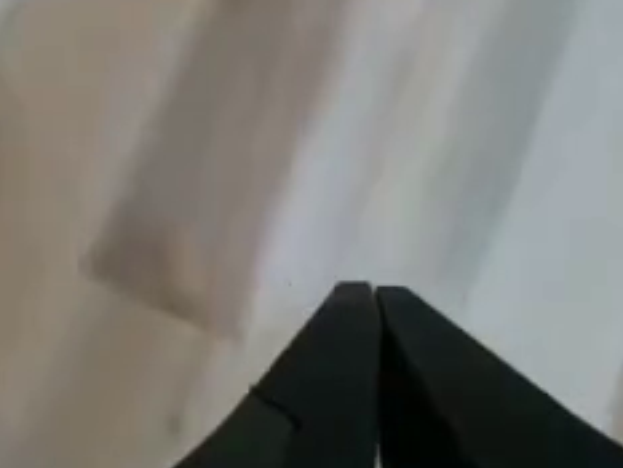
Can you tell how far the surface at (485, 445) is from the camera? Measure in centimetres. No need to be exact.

I'd estimate 7 cm.

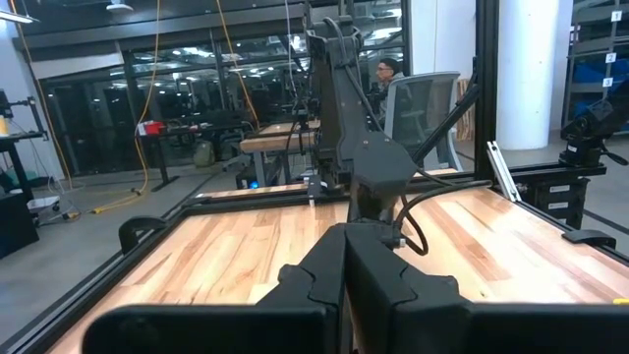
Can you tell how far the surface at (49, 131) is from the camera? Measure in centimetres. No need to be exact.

I'd estimate 411 cm.

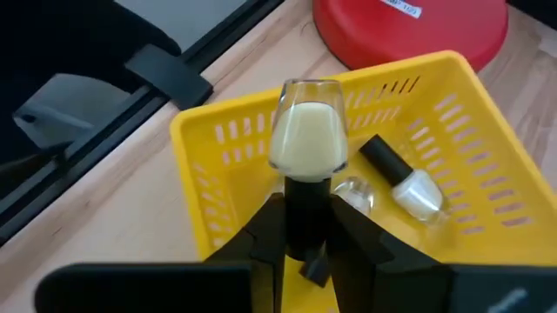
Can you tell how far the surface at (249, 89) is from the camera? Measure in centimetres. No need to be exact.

I'd estimate 20 cm.

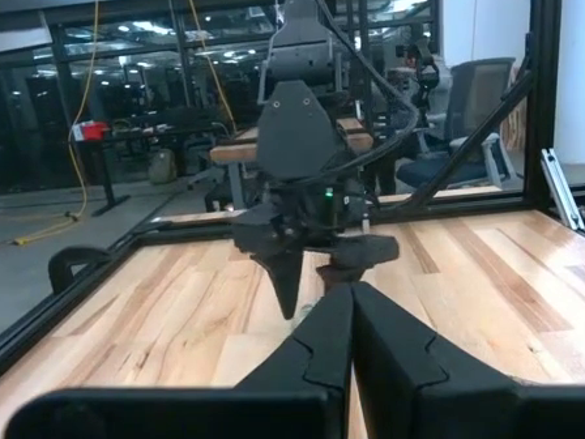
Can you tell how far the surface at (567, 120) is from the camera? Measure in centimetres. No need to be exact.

I'd estimate 322 cm.

